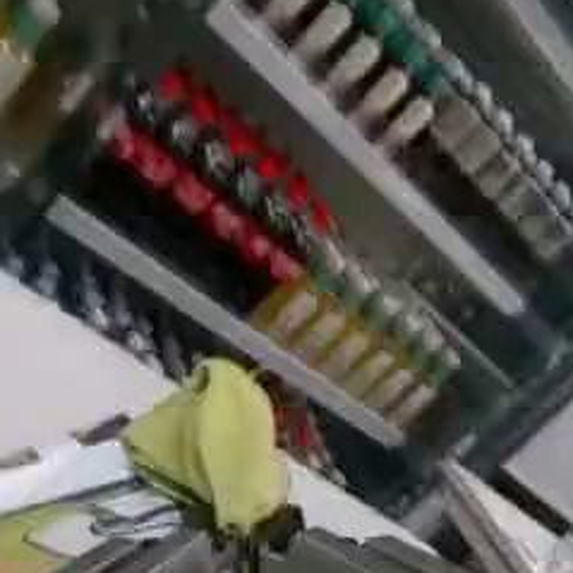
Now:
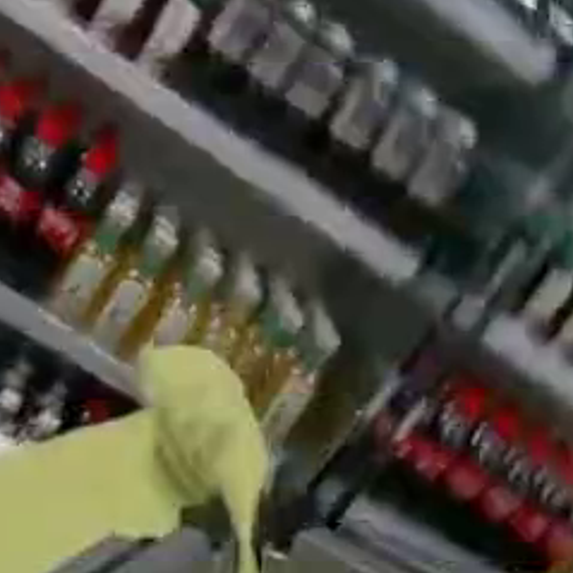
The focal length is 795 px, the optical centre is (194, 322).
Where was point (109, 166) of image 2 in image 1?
out of view
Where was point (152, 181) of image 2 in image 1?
out of view
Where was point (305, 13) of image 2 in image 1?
out of view
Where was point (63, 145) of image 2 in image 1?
out of view
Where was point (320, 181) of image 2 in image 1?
out of view
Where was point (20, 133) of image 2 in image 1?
out of view
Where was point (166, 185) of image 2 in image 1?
out of view
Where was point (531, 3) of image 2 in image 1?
out of view
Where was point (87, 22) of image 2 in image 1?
out of view
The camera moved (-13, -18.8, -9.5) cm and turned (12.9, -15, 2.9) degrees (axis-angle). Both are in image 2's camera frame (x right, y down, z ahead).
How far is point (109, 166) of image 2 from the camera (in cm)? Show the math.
In image 1: out of view, so can't triangulate
Estimated depth ≈ 115.7 cm
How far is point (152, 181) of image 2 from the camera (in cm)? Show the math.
In image 1: out of view, so can't triangulate
Estimated depth ≈ 139.0 cm
